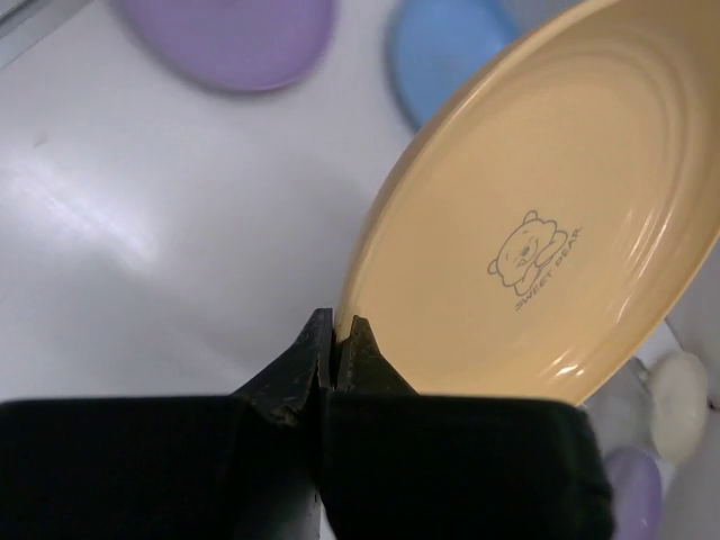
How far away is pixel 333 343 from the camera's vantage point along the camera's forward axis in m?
0.115

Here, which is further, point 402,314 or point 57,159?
point 57,159

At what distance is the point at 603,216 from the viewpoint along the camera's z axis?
19.6 centimetres

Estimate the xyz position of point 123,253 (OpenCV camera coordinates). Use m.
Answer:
(-0.191, -0.017, 0.355)

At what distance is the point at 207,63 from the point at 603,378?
15.13 inches

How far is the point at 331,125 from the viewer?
44.5cm

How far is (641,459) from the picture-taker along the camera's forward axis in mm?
741

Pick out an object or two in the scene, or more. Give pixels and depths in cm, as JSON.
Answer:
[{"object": "lavender plate", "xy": [231, 38], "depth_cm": 39.2}, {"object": "blue plate", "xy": [450, 56], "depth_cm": 51.6}, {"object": "yellow-orange plate", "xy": [563, 225], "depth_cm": 18.5}]

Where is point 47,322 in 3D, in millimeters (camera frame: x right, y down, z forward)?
(-236, 36, 330)

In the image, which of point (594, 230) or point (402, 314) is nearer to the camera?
point (402, 314)

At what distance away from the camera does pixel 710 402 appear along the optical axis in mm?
890

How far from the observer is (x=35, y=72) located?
1.057 feet

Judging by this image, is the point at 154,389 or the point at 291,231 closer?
the point at 154,389

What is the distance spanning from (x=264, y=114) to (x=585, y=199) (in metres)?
0.314

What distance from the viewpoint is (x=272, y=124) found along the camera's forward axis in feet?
1.359

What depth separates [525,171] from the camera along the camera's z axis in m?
0.159

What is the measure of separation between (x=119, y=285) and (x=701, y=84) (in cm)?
38.2

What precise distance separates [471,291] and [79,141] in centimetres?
32.5
